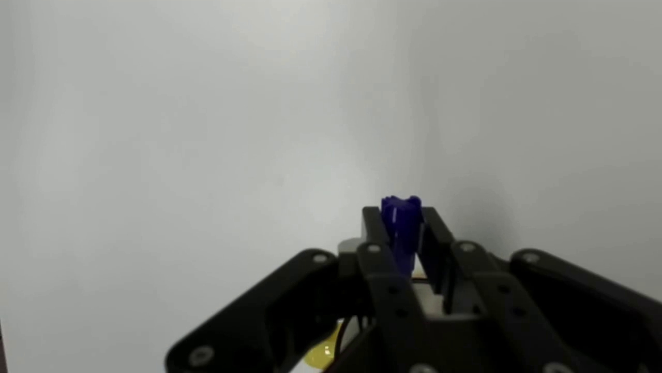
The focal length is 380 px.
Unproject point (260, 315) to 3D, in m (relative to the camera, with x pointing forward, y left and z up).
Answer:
(0.095, 0.018, -0.032)

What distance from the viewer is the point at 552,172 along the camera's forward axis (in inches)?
10.35

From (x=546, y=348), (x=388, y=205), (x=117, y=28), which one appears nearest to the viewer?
(x=546, y=348)

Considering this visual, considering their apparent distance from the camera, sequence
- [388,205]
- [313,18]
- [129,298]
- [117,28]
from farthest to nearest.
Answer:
1. [117,28]
2. [129,298]
3. [313,18]
4. [388,205]

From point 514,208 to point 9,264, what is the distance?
1.594ft

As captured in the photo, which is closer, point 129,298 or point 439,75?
point 439,75

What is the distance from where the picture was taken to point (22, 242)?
392 mm

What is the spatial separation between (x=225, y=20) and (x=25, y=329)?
1.199ft

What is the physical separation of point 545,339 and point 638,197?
0.23 metres

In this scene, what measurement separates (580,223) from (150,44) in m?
0.40

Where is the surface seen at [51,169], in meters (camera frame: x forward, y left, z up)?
(0.389, 0.289, 0.019)

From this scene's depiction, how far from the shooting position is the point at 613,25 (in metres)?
0.26

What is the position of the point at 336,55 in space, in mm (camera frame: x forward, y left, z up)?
(313, -3, 110)

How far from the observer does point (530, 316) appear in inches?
3.48

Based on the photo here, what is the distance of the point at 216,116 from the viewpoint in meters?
0.34

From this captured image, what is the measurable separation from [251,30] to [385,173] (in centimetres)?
17.7

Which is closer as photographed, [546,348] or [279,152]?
[546,348]

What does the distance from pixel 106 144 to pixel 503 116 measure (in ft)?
1.18

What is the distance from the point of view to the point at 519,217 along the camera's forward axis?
266mm

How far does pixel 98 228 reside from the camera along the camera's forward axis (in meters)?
0.37

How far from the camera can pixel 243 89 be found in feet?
1.10

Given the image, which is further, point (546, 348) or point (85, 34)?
point (85, 34)

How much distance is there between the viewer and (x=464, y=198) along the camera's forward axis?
10.91 inches
